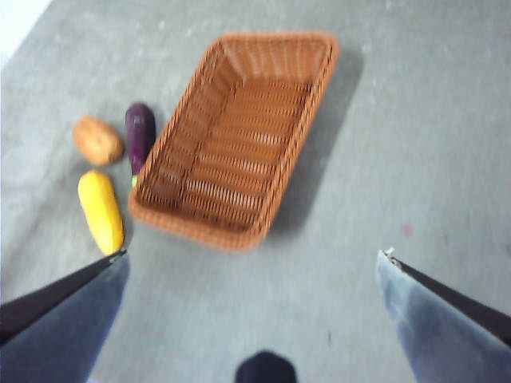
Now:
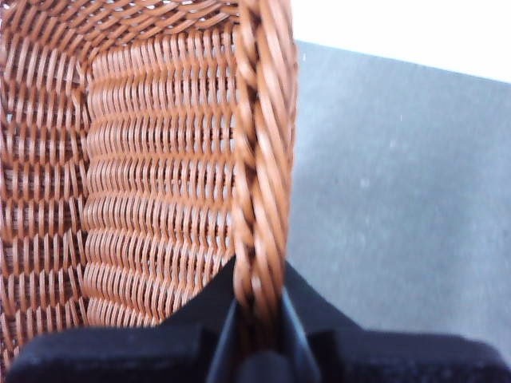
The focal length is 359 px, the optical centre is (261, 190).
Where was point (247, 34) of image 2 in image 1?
moved
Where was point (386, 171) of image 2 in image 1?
[384, 33]
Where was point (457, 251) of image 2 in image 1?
[471, 83]
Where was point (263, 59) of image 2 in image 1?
moved
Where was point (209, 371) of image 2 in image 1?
on the gripper
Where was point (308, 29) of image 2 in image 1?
out of view
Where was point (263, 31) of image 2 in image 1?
moved
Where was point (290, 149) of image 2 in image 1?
moved
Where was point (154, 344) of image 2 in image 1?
on the gripper
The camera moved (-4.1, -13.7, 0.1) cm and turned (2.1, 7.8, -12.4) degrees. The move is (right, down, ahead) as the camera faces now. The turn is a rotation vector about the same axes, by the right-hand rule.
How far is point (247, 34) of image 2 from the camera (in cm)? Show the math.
Same point in image 1: it moved, so can't triangulate
Depth: about 8.8 cm
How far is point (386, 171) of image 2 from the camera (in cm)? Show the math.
Same point in image 1: (384, 33)
Lens distortion: small
With the camera's turn undone = (384, 33) rotated by (-2.1, -7.8, 12.4) degrees = (358, 78)
Shift in y = 78 - 171 = -93 px
Pixels from centre = 78 - 190 = -112 px
Depth = (focal length * move down - pixels from centre * move ahead) / shift = (359 * (-13.7) - (-112) * 0.1) / (-93) = (-4918.3 - (-11.2)) / (-93) = -4907.1 / (-93) = 52.8 cm
